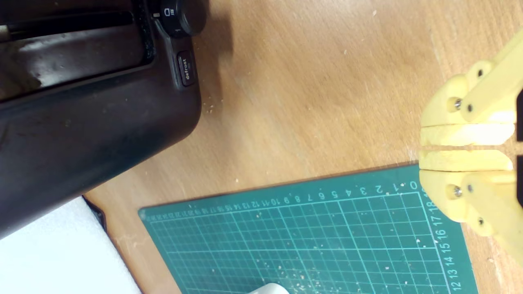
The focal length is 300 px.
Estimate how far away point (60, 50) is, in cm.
18.1
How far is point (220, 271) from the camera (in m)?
0.455
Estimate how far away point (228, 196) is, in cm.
38.5
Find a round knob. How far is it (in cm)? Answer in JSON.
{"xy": [193, 17], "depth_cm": 24.0}
